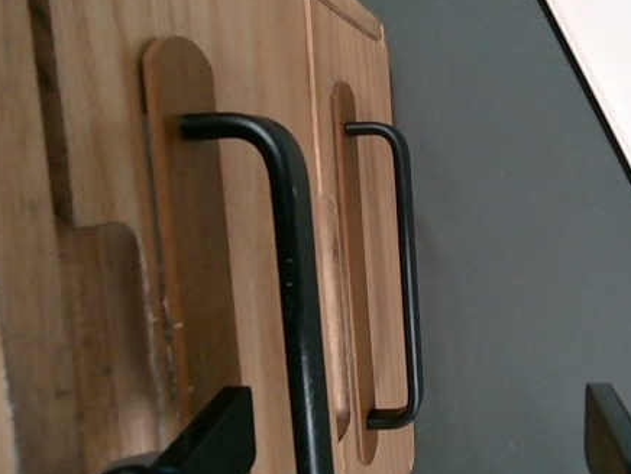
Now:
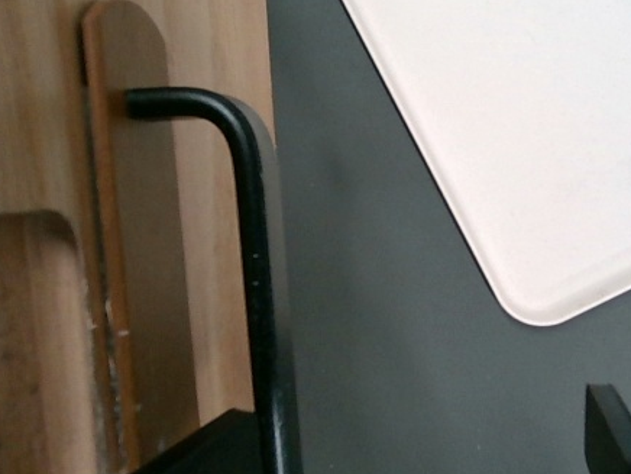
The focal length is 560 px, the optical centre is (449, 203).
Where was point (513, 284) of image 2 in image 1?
out of view
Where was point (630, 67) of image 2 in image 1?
out of view
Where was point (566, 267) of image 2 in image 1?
out of view
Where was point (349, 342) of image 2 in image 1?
[534, 328]
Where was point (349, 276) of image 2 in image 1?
[536, 263]
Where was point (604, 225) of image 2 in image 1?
out of view
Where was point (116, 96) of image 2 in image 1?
moved
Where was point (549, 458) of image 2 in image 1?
out of view
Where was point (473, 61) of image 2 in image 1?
out of view
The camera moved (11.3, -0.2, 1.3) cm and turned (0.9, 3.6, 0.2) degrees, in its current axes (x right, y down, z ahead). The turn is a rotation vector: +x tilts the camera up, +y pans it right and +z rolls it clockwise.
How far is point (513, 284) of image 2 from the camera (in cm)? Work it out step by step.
Same point in image 1: out of view, so can't triangulate
Depth by eye ~ 40.3 cm
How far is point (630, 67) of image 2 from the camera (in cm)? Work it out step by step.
Same point in image 1: out of view, so can't triangulate
Depth by eye ~ 38.3 cm
